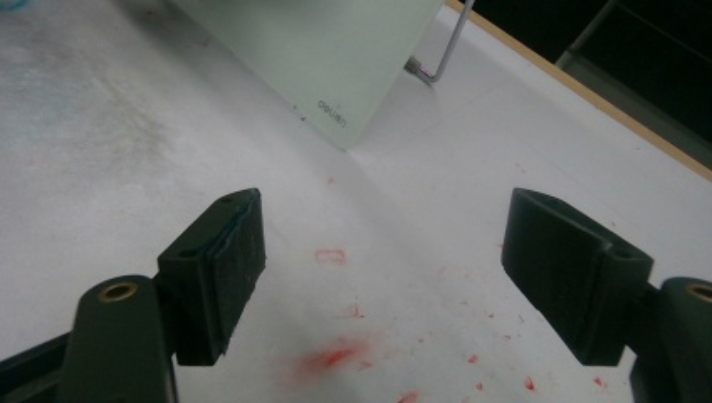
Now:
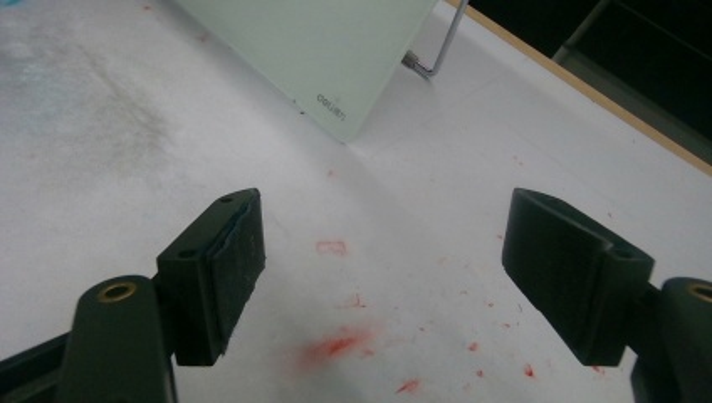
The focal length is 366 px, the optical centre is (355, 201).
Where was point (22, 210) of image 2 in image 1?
[19, 217]
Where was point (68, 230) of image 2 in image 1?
[64, 238]
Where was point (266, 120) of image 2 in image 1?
[266, 126]
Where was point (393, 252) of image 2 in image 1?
[393, 261]
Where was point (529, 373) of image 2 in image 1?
[530, 387]
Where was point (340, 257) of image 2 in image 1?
[338, 266]
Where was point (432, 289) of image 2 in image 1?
[432, 299]
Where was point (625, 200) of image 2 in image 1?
[629, 209]
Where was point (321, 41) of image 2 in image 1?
[323, 47]
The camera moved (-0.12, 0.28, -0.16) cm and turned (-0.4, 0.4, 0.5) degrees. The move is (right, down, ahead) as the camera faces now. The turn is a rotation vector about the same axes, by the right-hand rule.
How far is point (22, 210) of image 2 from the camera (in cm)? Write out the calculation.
In image 1: (19, 217)
Lens distortion: small
With the camera's turn undone = (19, 217) rotated by (0.4, -0.4, -0.5) degrees = (15, 217)
Shift in x = 15 - 22 = -7 px, too small to triangulate
Depth by eye: about 13.8 cm
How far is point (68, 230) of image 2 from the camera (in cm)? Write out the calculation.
In image 1: (64, 238)
Lens distortion: small
With the camera's turn undone = (64, 238) rotated by (0.4, -0.4, -0.5) degrees = (60, 238)
Shift in x = 60 - 68 = -8 px, too small to triangulate
Depth by eye: about 13.8 cm
